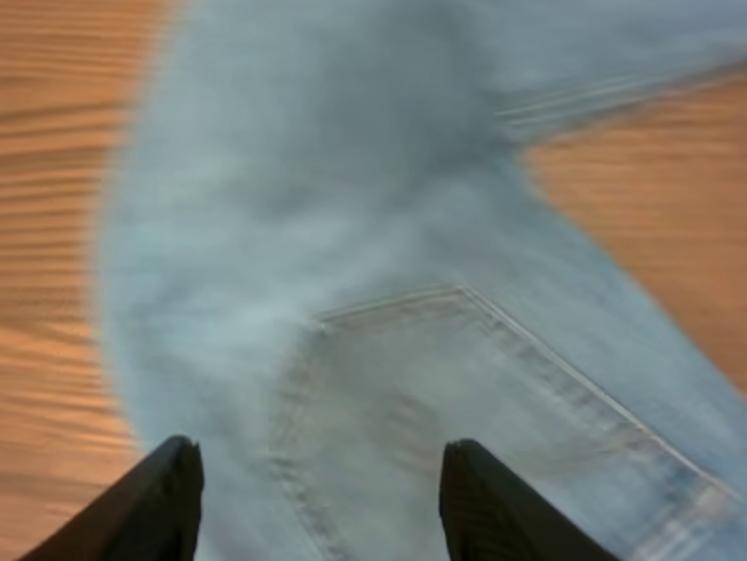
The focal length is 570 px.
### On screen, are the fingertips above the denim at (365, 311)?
No.

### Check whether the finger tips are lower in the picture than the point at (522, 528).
No.

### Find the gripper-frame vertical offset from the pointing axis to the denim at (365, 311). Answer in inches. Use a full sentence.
For the arm to point straight at the denim at (365, 311), its up/down shift in gripper coordinates is 2.4 inches down.

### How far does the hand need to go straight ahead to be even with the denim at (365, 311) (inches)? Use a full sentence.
The gripper's remaining advance to be level with the denim at (365, 311) is 6.2 inches.

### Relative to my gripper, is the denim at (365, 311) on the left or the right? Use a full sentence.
The lateral correction needed for the denim at (365, 311) is to the right.

